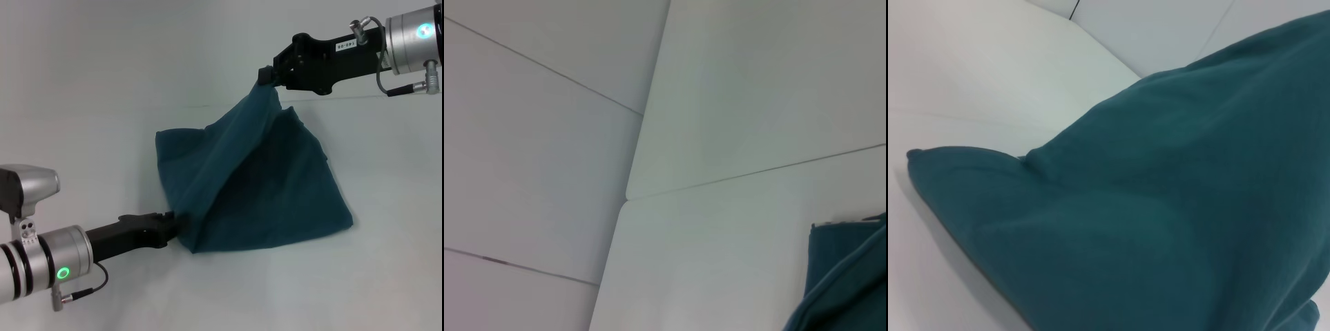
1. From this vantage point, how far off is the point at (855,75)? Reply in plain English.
About 47.0 centimeters from the camera.
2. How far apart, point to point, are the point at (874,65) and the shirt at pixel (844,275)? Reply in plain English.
It's about 23.2 centimeters.
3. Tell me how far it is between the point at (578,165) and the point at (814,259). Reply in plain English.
Somewhere around 56.3 centimeters.
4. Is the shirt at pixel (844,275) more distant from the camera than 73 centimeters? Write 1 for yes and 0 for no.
0
